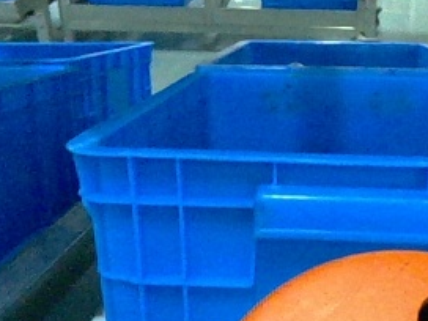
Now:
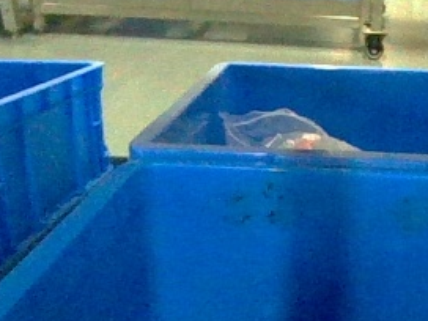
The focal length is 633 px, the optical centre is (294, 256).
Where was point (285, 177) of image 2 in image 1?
[298, 79]
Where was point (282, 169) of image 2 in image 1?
[296, 74]
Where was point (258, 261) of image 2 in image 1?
[281, 140]
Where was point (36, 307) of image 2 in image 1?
[167, 112]
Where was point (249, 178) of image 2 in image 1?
[274, 81]
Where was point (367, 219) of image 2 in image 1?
[352, 107]
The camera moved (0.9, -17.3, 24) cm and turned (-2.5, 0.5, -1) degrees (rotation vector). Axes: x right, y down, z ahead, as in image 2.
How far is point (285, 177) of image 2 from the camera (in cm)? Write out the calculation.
In image 1: (298, 79)
Lens distortion: small
Without the rotation = (298, 79) rotated by (2.5, -0.5, 1) degrees = (296, 49)
Shift in y = 49 − 177 = -128 px
Pixels from centre = 49 − 256 = -207 px
Depth = (focal length × move down − pixels from centre × move ahead) ÷ shift = (633 × (-17.3) − (-207) × 24) ÷ (-128) = (-10950.9 − (-4968)) ÷ (-128) = -5982.9 ÷ (-128) = 46.7 cm
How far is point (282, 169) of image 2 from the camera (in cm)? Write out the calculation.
In image 1: (296, 74)
Lens distortion: small
Without the rotation = (296, 74) rotated by (2.5, -0.5, 1) degrees = (294, 44)
Shift in y = 44 − 169 = -125 px
Pixels from centre = 44 − 256 = -212 px
Depth = (focal length × move down − pixels from centre × move ahead) ÷ shift = (633 × (-17.3) − (-212) × 24) ÷ (-125) = (-10950.9 − (-5088)) ÷ (-125) = -5862.9 ÷ (-125) = 46.9 cm
